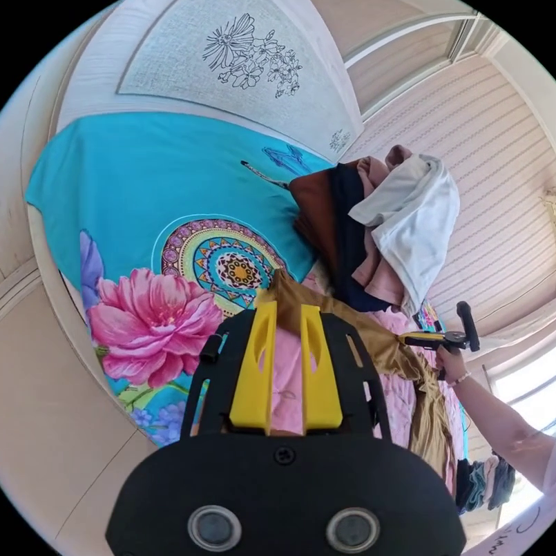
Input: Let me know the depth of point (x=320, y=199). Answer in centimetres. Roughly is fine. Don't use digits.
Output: thirty-seven centimetres
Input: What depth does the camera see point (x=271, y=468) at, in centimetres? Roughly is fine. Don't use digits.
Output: four centimetres
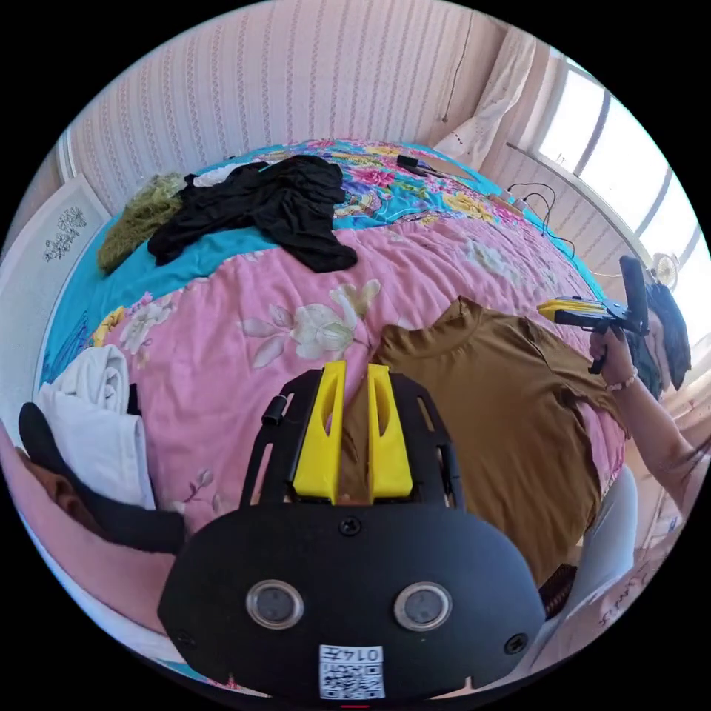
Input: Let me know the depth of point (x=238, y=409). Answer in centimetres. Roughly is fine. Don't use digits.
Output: twenty-four centimetres
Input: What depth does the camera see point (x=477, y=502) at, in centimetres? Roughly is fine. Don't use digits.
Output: twenty-two centimetres
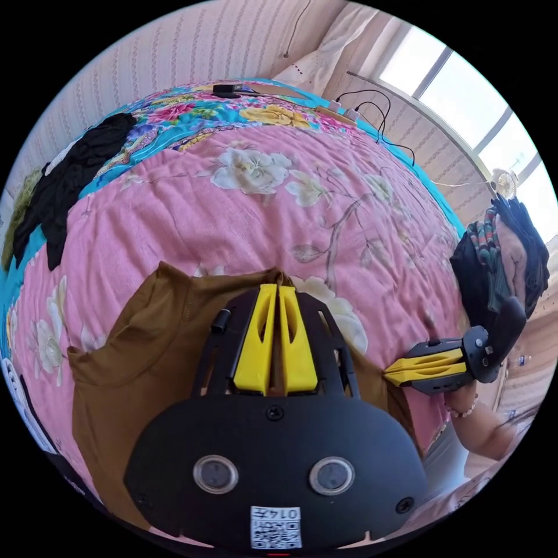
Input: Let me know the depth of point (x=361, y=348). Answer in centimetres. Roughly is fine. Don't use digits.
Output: nineteen centimetres
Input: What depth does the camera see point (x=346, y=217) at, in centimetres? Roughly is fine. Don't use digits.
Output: twenty-four centimetres
